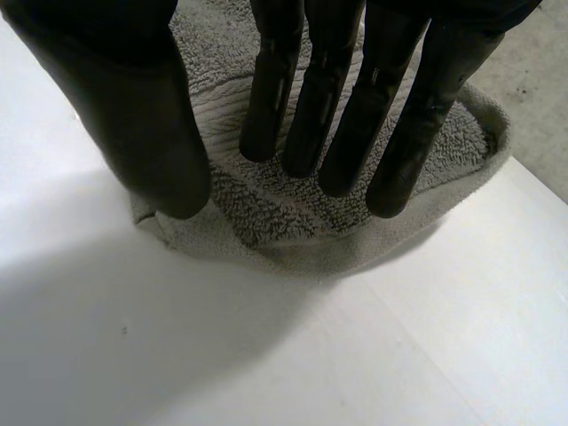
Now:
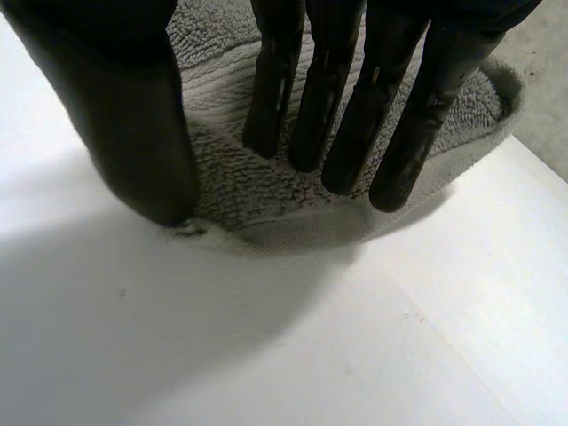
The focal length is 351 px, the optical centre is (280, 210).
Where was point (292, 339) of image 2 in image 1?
[287, 372]
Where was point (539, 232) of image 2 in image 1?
[531, 252]
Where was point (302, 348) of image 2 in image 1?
[297, 381]
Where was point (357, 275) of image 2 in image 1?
[351, 304]
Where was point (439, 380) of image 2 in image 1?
[432, 409]
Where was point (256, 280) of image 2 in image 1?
[253, 313]
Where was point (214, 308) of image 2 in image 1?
[211, 342]
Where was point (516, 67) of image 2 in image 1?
[509, 84]
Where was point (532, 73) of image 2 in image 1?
[524, 91]
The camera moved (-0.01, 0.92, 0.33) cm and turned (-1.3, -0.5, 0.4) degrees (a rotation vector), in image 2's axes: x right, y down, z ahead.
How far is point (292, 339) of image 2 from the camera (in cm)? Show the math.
In image 1: (287, 372)
Lens distortion: small
With the camera's turn undone = (287, 372) rotated by (1.3, 0.5, -0.4) degrees = (291, 362)
Disparity in y = 362 - 339 = 23 px
Pixels from centre = 362 - 210 = 152 px
Depth = (focal length × move down - pixels from centre × move ahead) / disparity = (351 × 0.92 - 152 × 0.33) / 23 = (322.92 - 50.16) / 23 = 272.76 / 23 = 11.9 cm
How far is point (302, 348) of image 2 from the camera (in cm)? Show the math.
In image 1: (297, 381)
Lens distortion: small
With the camera's turn undone = (297, 381) rotated by (1.3, 0.5, -0.4) degrees = (301, 371)
Disparity in y = 371 - 348 = 23 px
Pixels from centre = 371 - 210 = 161 px
Depth = (focal length × move down - pixels from centre × move ahead) / disparity = (351 × 0.92 - 161 × 0.33) / 23 = (322.92 - 53.13) / 23 = 269.79 / 23 = 11.7 cm
